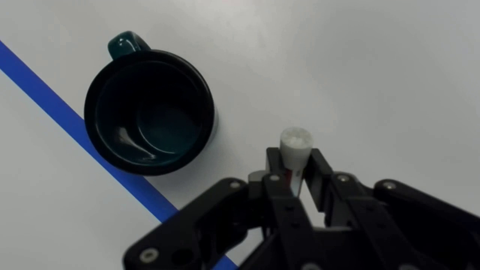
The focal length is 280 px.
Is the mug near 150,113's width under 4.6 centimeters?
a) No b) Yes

a

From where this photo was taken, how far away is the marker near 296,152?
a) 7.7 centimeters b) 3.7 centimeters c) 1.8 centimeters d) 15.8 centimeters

d

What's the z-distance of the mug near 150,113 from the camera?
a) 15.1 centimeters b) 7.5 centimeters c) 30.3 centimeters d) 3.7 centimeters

c

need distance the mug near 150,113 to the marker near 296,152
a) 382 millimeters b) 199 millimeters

b

